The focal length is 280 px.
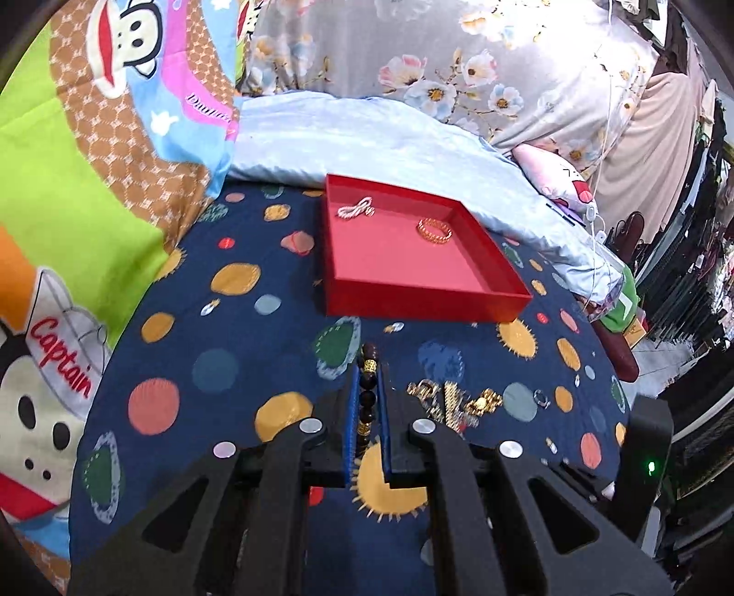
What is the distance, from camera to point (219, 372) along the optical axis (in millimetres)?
199

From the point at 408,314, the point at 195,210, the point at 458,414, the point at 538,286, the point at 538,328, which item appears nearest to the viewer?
the point at 458,414

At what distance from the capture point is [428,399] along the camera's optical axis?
235 millimetres

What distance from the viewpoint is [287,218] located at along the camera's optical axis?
1.219ft

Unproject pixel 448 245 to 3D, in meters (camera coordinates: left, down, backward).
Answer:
(-0.129, -0.082, -0.431)

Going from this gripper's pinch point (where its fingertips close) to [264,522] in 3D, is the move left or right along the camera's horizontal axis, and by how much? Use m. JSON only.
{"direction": "left", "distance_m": 0.020}

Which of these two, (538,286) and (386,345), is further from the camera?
(538,286)

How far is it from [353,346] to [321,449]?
7.22 inches

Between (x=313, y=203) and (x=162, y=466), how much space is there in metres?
0.391

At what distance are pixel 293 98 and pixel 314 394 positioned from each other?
3.292 ft

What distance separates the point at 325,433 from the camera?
7.4 cm

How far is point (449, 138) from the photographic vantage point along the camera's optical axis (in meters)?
0.972

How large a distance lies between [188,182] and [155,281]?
154mm

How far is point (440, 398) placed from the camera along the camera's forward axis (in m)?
0.240

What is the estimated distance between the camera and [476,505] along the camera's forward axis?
43 mm

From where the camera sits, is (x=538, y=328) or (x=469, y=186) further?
(x=469, y=186)

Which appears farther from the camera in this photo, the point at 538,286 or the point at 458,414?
the point at 538,286

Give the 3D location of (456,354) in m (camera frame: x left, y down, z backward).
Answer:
(-0.091, 0.058, -0.274)

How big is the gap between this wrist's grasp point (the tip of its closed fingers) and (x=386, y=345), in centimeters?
13.5

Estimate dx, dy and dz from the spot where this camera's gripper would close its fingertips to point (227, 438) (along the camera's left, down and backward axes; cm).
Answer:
(9.9, 6.6, -3.5)

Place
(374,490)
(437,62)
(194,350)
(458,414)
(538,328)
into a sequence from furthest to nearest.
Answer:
1. (437,62)
2. (538,328)
3. (458,414)
4. (194,350)
5. (374,490)

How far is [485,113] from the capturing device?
3.258ft

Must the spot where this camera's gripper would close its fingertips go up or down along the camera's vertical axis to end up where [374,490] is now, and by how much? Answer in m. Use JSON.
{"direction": "down", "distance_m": 0.104}

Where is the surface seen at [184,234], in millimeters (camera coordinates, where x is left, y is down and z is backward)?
(234, -81, -302)

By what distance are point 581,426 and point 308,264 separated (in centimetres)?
39.2

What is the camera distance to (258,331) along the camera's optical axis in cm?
23.7

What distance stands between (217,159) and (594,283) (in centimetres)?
92.7
